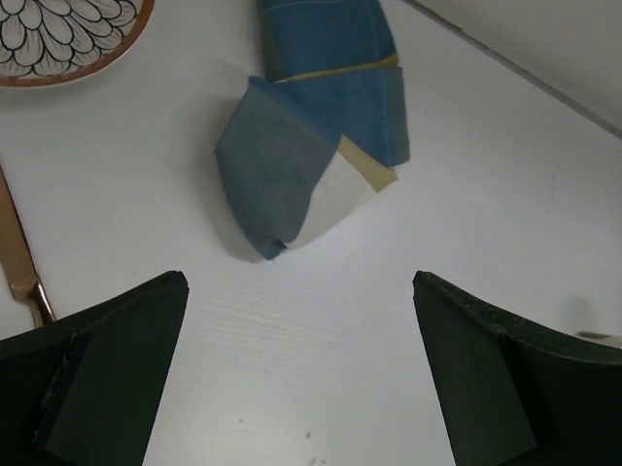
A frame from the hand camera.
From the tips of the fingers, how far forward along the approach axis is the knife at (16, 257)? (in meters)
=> 0.083 m
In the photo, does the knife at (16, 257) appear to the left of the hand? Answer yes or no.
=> yes
